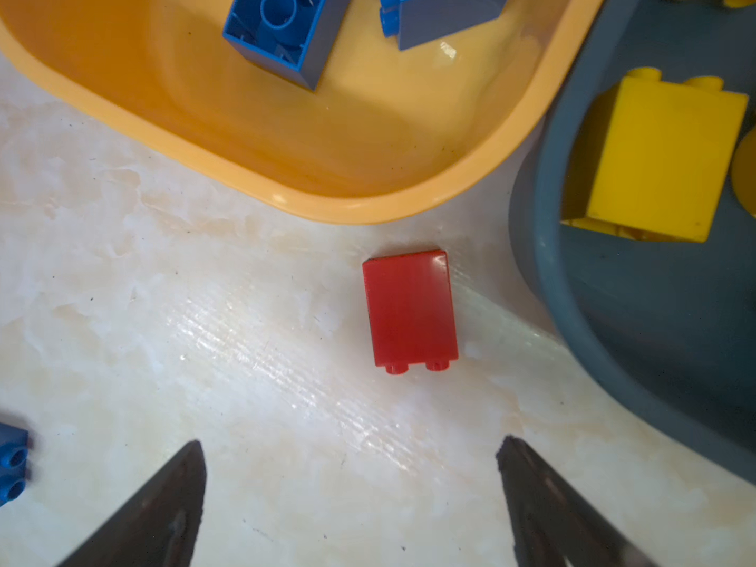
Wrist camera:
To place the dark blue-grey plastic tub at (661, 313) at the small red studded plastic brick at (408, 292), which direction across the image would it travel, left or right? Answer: left
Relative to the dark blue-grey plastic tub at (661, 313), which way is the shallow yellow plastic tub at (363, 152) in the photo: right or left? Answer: left
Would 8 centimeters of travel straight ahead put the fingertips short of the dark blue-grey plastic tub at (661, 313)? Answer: no
